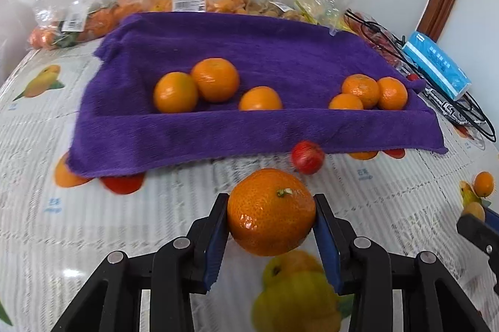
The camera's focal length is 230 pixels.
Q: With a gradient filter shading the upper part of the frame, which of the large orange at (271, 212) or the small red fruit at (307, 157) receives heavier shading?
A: the small red fruit
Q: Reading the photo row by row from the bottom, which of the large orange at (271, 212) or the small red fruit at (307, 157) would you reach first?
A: the large orange
